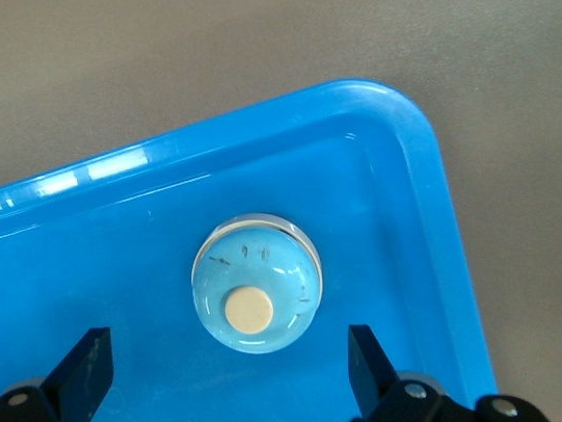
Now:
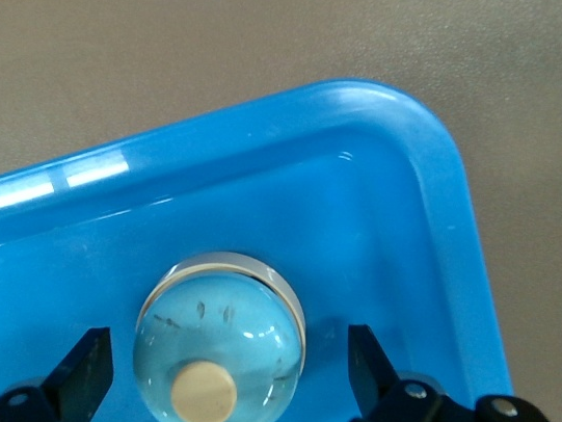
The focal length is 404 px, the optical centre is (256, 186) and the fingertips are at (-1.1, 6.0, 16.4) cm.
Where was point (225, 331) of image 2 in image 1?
[263, 266]
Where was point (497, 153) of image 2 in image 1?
[469, 131]
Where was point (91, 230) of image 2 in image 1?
[148, 200]
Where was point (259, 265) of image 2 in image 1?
[284, 222]
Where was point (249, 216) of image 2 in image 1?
[276, 185]
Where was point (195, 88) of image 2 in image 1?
[233, 87]
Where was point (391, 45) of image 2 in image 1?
[384, 49]
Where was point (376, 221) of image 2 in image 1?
[375, 190]
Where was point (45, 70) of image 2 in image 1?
[115, 75]
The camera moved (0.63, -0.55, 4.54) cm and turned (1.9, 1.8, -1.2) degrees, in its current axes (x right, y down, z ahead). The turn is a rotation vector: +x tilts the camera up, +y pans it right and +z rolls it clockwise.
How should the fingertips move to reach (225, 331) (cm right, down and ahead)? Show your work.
Same point in image 1: (263, 266)
Lens distortion: small
Corrected for the turn = (263, 266) rotated by (-1.9, -1.8, 1.2) degrees = (248, 280)
Parallax in y = 280 − 331 = -51 px
Pixels from centre = 280 − 186 = 94 px
Depth = (focal length × move down − pixels from centre × move ahead) / parallax = (404 × (-0.55) − 94 × 4.54) / (-51) = (-222.2 − 426.76) / (-51) = -648.96 / (-51) = 12.7 cm
Right of the camera = (x − centre x) × depth / focal length = (225 − 256) × 12.7 / 404 = -1.0 cm
Down from the camera = (y − centre y) × depth / focal length = (331 − 186) × 12.7 / 404 = 4.6 cm
From the fingertips = (right, down, depth) − fingertips = (-1.0, 4.6, 12.7) − (-1.1, 6.0, 16.4) = (0.1, -1.4, -3.7) cm
Would the fingertips close on that exact spot? maybe
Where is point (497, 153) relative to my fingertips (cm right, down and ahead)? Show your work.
Same point in image 1: (469, 131)
Lens distortion: small
Corrected for the turn = (469, 131) rotated by (-1.9, -1.8, 1.2) degrees = (453, 150)
Parallax in x = 453 − 497 = -44 px
Pixels from centre = 453 − 256 = 197 px
Depth = (focal length × move right − pixels from centre × move ahead) / parallax = (404 × 0.63 − 197 × 4.54) / (-44) = (254.52 − 894.38) / (-44) = -639.86 / (-44) = 14.5 cm
Right of the camera ≈ 8.8 cm
Down from the camera ≈ -1.2 cm
From the fingertips = (right, down, depth) − fingertips = (8.8, -1.2, 14.5) − (-1.1, 6.0, 16.4) = (9.9, -7.2, -1.9) cm
Would the fingertips close on that exact spot? no
